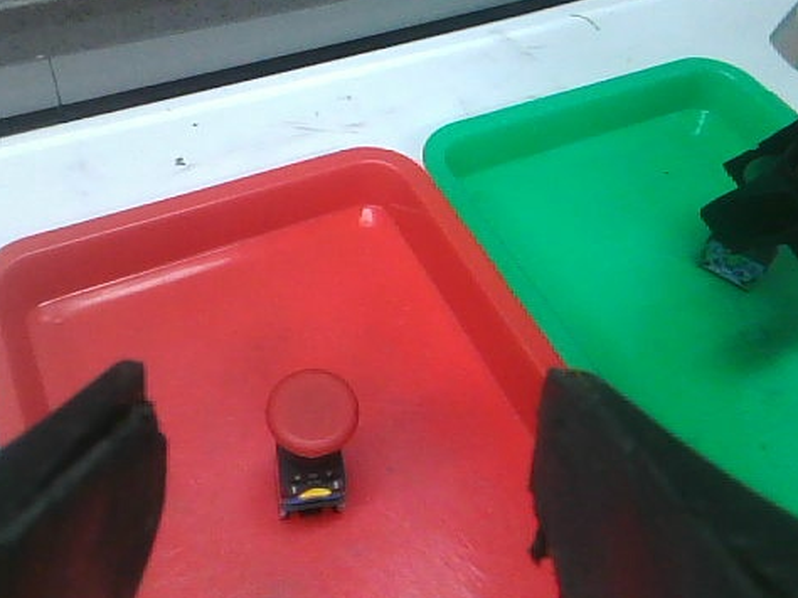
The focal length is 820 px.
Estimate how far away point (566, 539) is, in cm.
10.4
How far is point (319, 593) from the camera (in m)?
0.363
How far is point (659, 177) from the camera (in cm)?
55.4
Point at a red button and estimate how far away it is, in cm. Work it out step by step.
Pixel: (312, 413)
Edge pixels: (269, 427), (355, 398)
Span in pixels = √((355 - 269)² + (427 - 398)²) = 91 px
Real span ≈ 3.7 cm
Distance = focal length · real span / span in pixels = 820 · 3.7 / 91 = 33.3 cm
